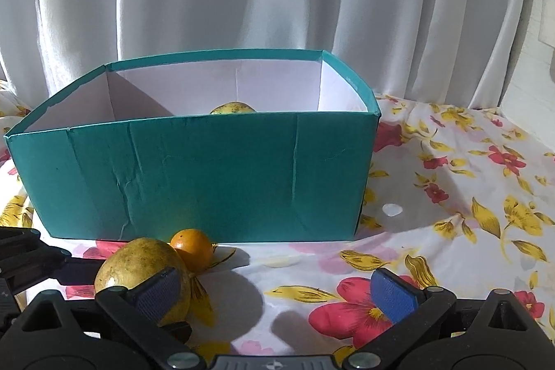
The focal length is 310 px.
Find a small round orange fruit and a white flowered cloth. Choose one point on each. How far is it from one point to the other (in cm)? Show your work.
Small round orange fruit: pixel (193, 245), depth ≈ 20.3 cm
White flowered cloth: pixel (470, 206), depth ≈ 27.2 cm
Offset in the image plane ≈ 25.9 cm
Depth offset = 27.2 - 20.3 = 6.9 cm
Straight-line distance = sqrt(offset in the image plane^2 + depth offset^2) = sqrt(25.9^2 + 6.9^2) = 26.8 cm
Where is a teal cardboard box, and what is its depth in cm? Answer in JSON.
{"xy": [124, 156], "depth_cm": 18.2}
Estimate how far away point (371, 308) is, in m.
0.188
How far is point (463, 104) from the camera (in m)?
0.514
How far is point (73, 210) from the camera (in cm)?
21.0
